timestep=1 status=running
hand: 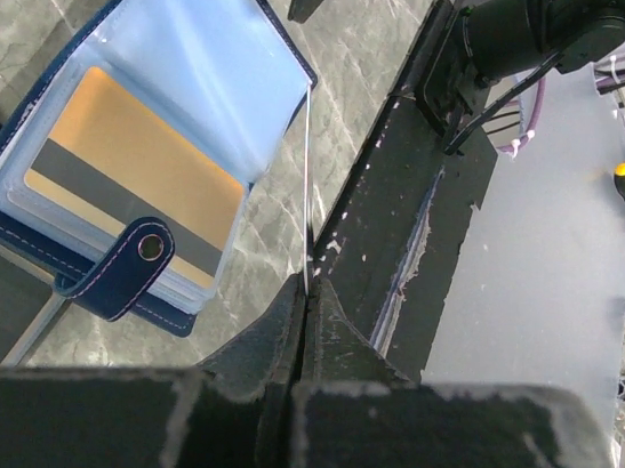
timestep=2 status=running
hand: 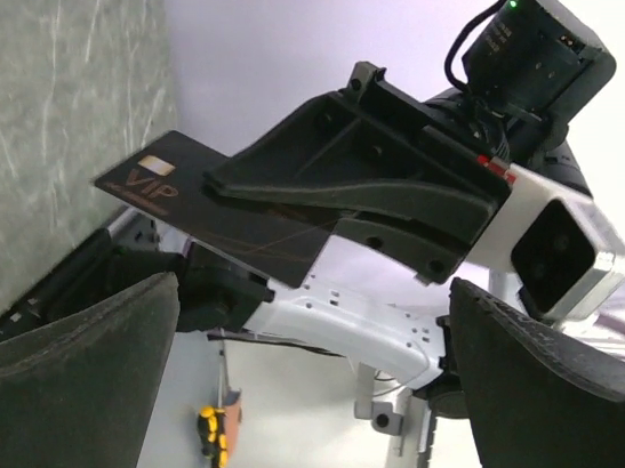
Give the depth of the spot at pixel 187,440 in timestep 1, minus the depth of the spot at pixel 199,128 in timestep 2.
-65.4 cm.
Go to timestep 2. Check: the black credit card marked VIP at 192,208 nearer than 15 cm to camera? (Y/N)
N.
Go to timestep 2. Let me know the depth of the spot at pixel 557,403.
About 7.7 cm.
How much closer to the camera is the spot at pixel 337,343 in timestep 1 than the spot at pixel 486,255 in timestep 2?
15.0 cm.
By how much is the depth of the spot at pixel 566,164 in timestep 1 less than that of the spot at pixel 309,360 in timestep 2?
53.7 cm.
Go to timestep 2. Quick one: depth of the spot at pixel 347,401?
About 113.6 cm.
